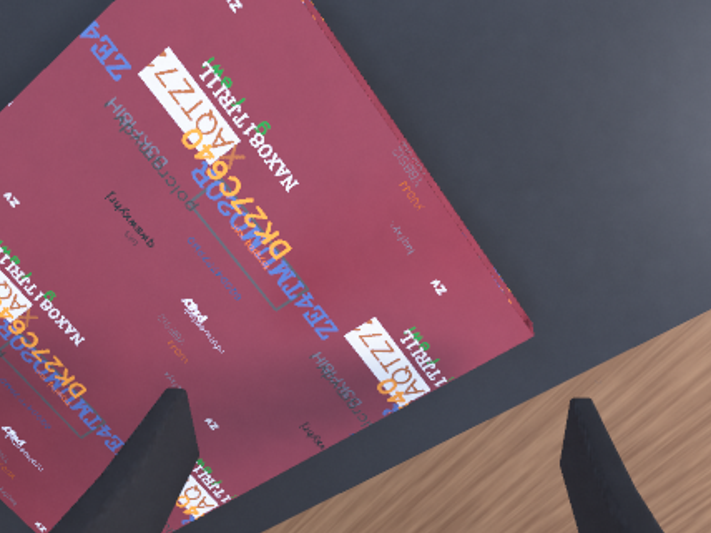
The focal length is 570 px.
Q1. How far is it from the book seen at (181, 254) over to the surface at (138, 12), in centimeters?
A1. Close to 6.4 centimeters.

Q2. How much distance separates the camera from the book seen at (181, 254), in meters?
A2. That's 0.172 meters.

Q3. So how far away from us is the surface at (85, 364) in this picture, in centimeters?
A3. Somewhere near 19.4 centimeters.

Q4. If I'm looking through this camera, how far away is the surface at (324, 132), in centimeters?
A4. The surface at (324, 132) sits about 15.0 centimeters away.

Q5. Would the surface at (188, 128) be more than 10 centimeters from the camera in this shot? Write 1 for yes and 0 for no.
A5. 1

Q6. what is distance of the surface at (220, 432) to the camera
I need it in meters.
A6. Estimated at 0.192 meters.

